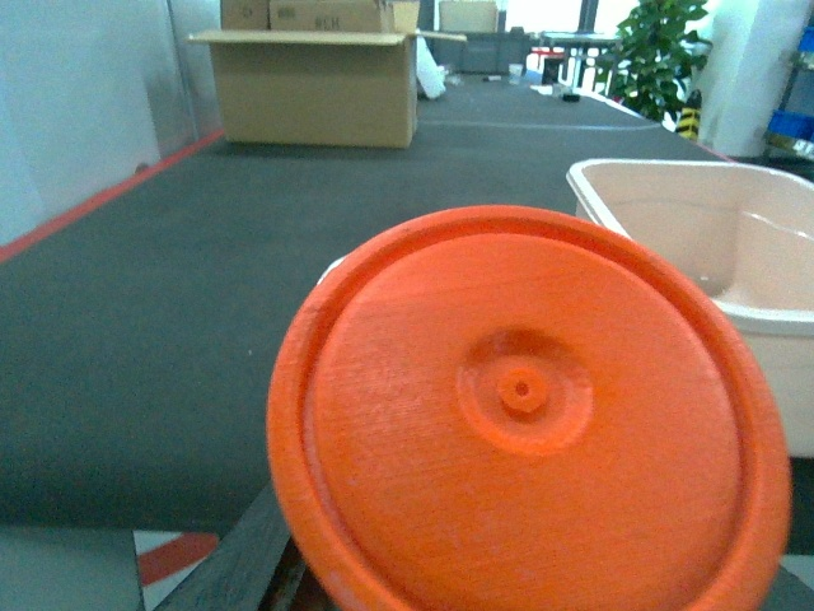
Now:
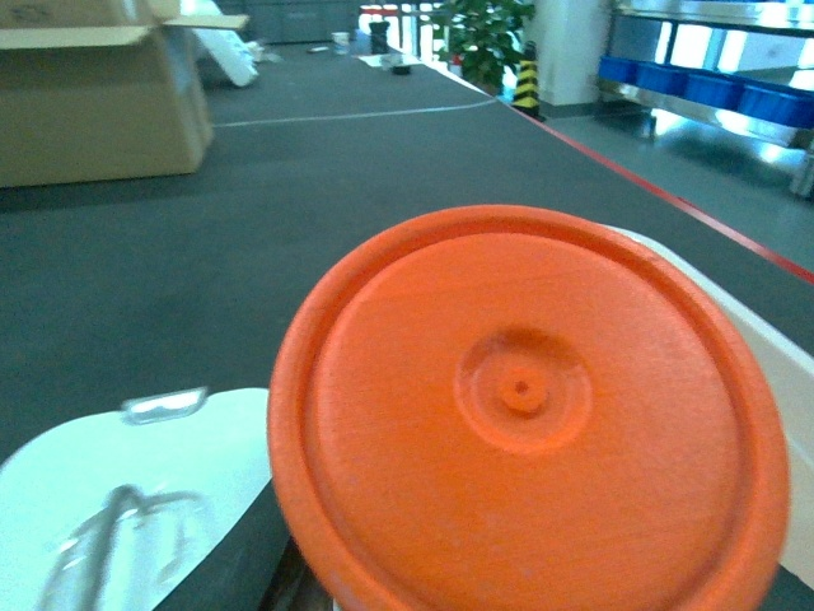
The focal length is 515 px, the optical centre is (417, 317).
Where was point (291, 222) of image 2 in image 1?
[485, 185]
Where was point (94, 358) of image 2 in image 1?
[361, 235]
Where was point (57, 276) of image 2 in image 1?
[325, 194]
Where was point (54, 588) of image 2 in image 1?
hidden
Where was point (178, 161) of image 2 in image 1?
[397, 138]
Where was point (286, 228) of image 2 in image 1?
[482, 188]
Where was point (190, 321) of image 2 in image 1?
hidden
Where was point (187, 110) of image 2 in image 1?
[410, 101]
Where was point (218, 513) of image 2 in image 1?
hidden
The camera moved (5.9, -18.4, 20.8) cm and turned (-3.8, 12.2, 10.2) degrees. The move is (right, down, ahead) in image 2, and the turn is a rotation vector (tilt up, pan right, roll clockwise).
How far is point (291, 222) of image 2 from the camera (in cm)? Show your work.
Same point in image 1: (485, 185)
Lens distortion: small
Corrected for the turn = (485, 185) rotated by (3.8, -12.2, -10.2) degrees = (348, 148)
Shift in y = 148 − 222 = -74 px
Pixels from centre = 148 − 317 = -169 px
Depth = (focal length × move down − pixels from centre × move ahead) / shift = (515 × (-18.4) − (-169) × 20.8) / (-74) = (-9476 − (-3515.2)) / (-74) = -5960.8 / (-74) = 80.6 cm
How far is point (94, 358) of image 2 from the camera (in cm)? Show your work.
Same point in image 1: (361, 235)
Lens distortion: small
Corrected for the turn = (361, 235) rotated by (3.8, -12.2, -10.2) degrees = (227, 217)
Shift in y = 217 − 358 = -141 px
Pixels from centre = 217 − 317 = -100 px
Depth = (focal length × move down − pixels from centre × move ahead) / shift = (515 × (-18.4) − (-100) × 20.8) / (-141) = (-9476 − (-2080)) / (-141) = -7396 / (-141) = 52.5 cm
